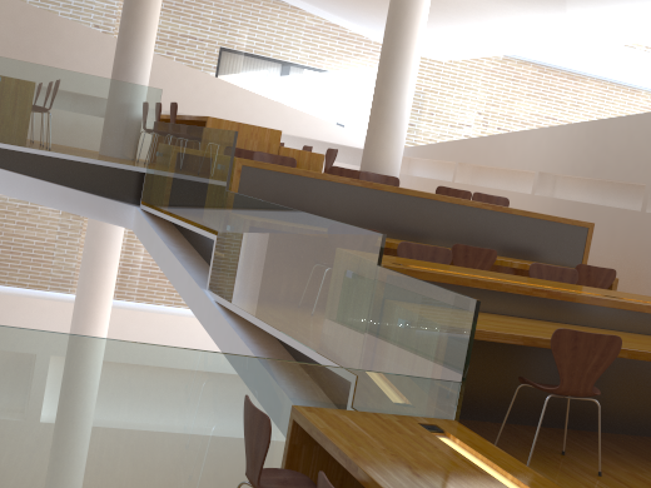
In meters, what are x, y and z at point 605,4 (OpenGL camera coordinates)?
(2.67, 2.29, -10.45)

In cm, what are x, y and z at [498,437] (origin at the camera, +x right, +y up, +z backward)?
(86, -96, -546)

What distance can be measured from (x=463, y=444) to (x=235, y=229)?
3.96 metres

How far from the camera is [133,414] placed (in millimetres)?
4587

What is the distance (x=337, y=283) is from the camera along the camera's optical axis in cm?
632

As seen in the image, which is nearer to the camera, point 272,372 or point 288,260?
point 272,372

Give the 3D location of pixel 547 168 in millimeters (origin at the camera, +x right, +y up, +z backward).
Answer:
(2415, 826, -11933)

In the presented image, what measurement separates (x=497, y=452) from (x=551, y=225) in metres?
5.22

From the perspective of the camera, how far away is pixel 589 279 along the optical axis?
28.7 feet

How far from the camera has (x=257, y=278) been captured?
7561mm

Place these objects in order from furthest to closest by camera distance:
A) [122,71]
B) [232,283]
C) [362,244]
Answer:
[122,71] > [232,283] > [362,244]

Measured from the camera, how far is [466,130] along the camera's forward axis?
14.4m

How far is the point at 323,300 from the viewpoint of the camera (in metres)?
6.47

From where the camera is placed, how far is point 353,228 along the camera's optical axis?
622cm

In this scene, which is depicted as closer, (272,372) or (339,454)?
(339,454)

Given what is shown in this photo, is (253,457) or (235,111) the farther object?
(235,111)

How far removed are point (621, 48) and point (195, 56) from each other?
6555 millimetres

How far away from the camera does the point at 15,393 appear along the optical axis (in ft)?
14.7

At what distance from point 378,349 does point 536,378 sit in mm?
1057

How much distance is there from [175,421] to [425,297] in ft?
4.51

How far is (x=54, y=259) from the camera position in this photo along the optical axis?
603 inches

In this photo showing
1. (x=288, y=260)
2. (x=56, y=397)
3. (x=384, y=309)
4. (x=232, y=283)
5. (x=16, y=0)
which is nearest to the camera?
(x=56, y=397)

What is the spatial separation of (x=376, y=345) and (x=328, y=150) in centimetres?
697
